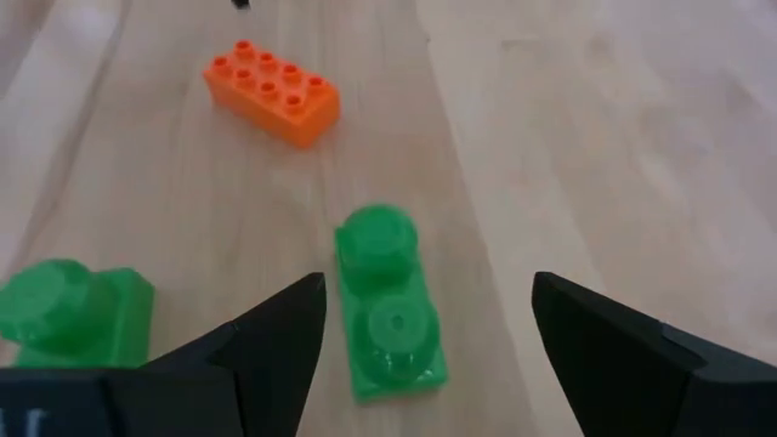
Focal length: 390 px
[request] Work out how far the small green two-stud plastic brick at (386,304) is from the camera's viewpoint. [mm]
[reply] 117 millimeters.
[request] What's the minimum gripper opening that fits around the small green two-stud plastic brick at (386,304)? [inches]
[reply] 1.2 inches.
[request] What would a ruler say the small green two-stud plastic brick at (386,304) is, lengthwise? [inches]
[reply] 2.4 inches.
